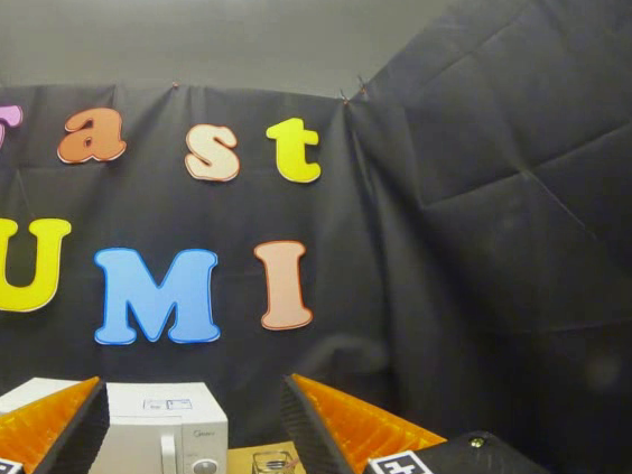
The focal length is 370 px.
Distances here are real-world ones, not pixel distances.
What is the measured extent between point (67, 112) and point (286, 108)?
0.785m

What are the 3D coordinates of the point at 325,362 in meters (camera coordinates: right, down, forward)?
(0.047, 0.413, 1.019)

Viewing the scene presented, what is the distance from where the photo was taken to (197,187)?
41.12 inches

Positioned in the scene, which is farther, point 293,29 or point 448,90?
point 293,29

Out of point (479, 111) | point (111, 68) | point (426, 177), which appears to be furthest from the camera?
point (111, 68)

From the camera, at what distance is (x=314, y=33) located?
218.0cm

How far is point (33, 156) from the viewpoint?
850 mm

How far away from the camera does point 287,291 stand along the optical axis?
1.059 meters

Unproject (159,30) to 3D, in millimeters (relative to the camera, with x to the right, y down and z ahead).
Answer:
(-911, -1595, 1915)

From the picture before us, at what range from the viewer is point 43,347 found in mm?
719

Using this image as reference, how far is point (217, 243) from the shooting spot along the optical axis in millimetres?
1021

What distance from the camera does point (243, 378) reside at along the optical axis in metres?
0.934

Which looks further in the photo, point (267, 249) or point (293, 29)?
point (293, 29)

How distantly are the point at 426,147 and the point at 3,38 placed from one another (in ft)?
9.056

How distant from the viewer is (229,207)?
1.067 m

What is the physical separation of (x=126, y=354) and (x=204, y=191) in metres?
0.590

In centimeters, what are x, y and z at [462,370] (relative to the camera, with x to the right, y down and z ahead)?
(36.8, 34.3, 76.6)

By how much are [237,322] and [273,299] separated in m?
0.130

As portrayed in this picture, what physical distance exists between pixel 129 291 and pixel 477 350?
0.895 metres

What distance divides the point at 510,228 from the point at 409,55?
748 mm

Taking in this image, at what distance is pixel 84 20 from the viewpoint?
164.6cm

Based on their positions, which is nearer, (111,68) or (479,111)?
(479,111)

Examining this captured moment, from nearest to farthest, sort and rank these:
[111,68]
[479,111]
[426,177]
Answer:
[479,111] < [426,177] < [111,68]
